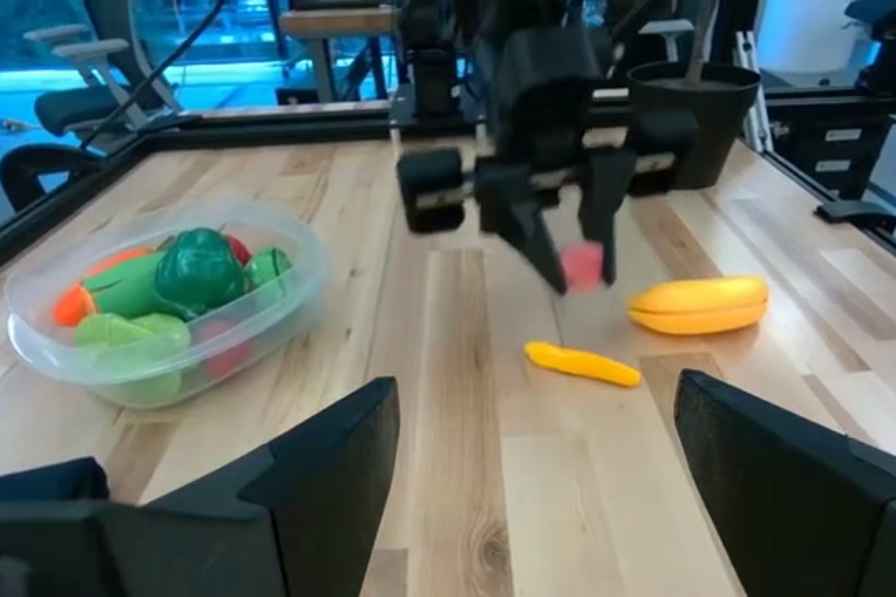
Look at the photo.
Q: Where's the pepper @ (201, 281) relative to the claw, left or right?
A: left
Q: how far is the tupperware @ (145, 375) away from the gripper tips
A: 0.247 m
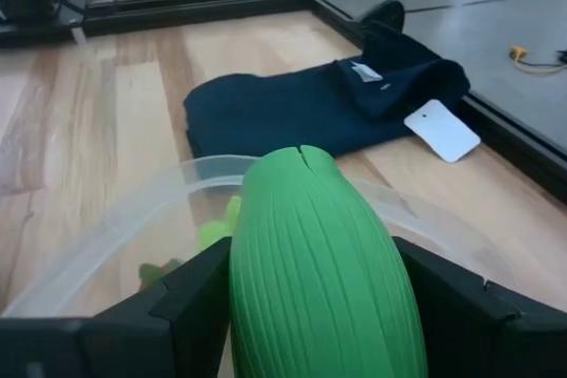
Q: how far is the dark blue cloth @ (312, 106) away from the gripper tips
A: 0.196 m
